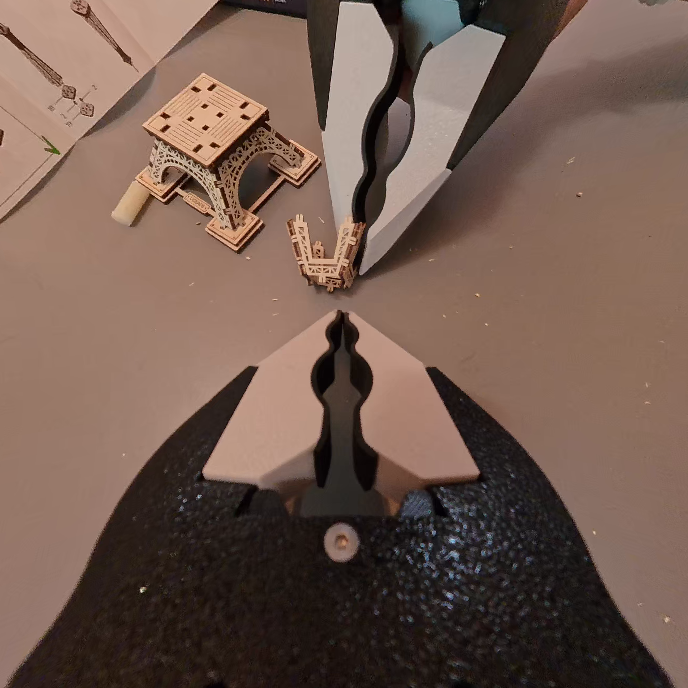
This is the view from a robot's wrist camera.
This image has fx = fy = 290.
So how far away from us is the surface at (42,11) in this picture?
16.3 centimetres.
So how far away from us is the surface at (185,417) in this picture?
14.8 centimetres.
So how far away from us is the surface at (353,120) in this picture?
12.5 centimetres.
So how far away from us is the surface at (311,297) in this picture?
16.6 centimetres.
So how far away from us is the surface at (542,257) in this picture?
17.5 centimetres.
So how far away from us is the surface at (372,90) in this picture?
11.8 centimetres.
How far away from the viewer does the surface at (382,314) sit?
16.5 centimetres.
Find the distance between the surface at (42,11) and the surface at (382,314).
25.7 centimetres.
